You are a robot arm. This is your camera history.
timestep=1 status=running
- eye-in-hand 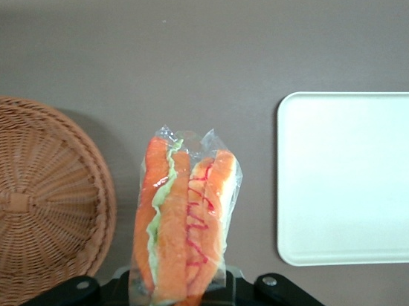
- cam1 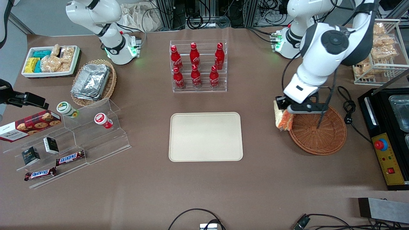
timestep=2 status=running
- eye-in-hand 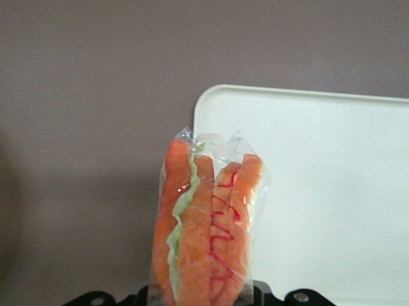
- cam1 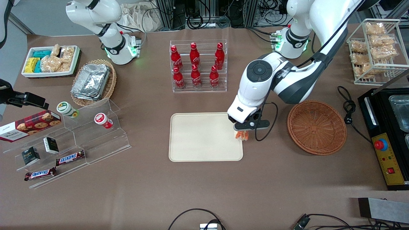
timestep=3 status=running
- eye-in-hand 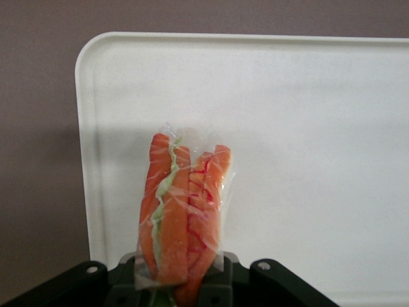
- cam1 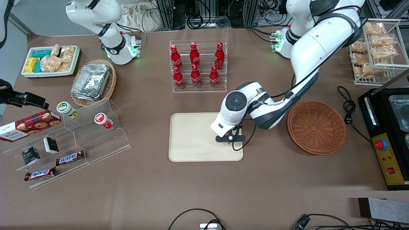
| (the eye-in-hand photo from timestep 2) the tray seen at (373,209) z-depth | 36.5 cm |
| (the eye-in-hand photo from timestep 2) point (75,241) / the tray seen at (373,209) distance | 36.3 cm |
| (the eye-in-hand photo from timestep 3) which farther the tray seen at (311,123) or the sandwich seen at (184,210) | the tray |
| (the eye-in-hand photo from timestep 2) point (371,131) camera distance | 36.0 cm |
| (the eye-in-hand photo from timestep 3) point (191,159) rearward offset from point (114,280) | 5.4 cm |
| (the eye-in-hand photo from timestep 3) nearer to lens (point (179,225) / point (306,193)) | point (179,225) |
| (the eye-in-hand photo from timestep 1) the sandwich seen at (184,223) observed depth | 12.5 cm |
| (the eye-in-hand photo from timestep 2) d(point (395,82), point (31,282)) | 49.9 cm |
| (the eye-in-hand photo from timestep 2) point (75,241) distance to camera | 38.9 cm |
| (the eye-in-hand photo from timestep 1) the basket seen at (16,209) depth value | 41.0 cm |
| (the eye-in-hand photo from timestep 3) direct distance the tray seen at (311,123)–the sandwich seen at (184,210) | 17.2 cm |
